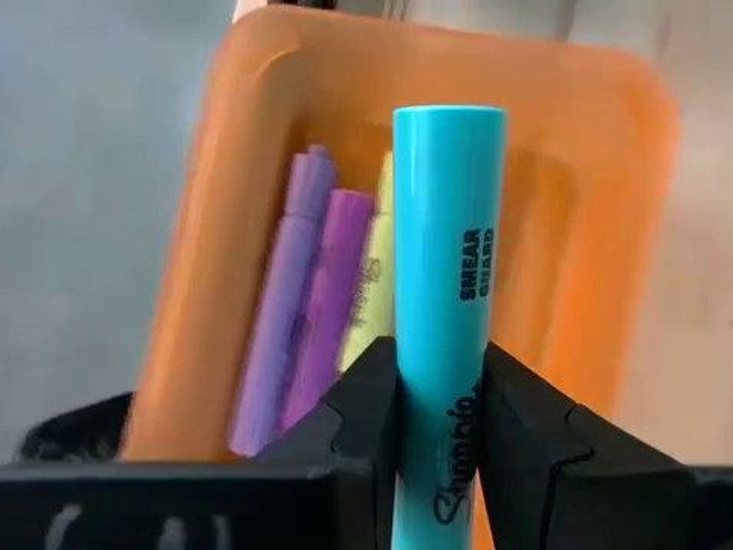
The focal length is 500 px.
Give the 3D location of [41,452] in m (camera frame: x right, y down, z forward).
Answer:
(-0.122, 0.067, 0.192)

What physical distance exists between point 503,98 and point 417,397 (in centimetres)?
11.3

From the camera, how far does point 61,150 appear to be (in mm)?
1237

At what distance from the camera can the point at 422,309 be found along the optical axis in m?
0.08

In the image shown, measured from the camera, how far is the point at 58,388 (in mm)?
1205

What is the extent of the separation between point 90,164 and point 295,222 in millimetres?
1231

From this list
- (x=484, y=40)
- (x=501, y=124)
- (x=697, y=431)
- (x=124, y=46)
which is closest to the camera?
(x=501, y=124)

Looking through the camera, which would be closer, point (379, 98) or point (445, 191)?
point (445, 191)

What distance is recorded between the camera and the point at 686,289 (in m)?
0.17

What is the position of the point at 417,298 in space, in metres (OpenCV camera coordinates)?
(0.008, 0.004, 0.078)

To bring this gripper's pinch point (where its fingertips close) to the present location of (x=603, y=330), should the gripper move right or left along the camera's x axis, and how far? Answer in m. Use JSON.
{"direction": "right", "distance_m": 0.070}

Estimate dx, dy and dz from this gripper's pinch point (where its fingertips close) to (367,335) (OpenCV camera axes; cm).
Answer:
(-1.6, 0.2, 7.0)

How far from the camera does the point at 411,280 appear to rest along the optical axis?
0.257 feet

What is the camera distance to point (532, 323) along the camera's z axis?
18.4 centimetres

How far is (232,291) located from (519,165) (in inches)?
4.57

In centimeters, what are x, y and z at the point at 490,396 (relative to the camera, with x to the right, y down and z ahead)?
(2.1, 2.0, 8.0)

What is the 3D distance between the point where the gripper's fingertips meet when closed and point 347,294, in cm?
8.1

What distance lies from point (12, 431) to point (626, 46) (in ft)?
4.88

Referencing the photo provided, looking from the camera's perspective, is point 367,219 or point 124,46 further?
point 124,46

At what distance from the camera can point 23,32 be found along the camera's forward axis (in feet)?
4.20

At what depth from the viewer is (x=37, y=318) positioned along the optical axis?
1230 millimetres

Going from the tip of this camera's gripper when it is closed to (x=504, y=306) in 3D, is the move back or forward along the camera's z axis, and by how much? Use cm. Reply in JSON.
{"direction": "forward", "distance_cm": 7.7}

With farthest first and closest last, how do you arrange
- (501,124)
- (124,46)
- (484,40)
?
(124,46), (484,40), (501,124)

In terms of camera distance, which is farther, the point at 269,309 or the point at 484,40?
the point at 269,309

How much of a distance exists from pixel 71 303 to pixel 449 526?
1.33 meters

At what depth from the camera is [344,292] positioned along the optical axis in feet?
0.61

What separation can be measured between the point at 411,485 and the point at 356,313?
9.9 centimetres
